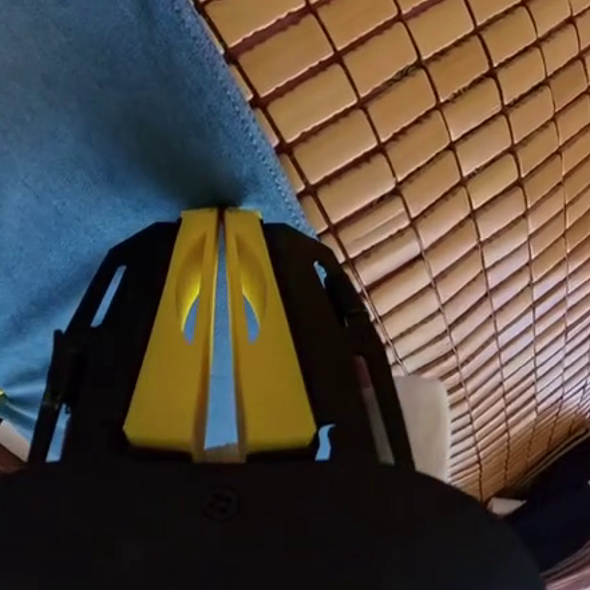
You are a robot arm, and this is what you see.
The depth of pixel (464, 200) is twenty centimetres.
The direct distance between pixel (467, 348) and pixel (340, 179) works out to eighteen centimetres.
The camera depth at pixel (194, 513) is five centimetres.
The real-world distance between pixel (205, 158) and pixel (276, 418) is approximately eleven centimetres.
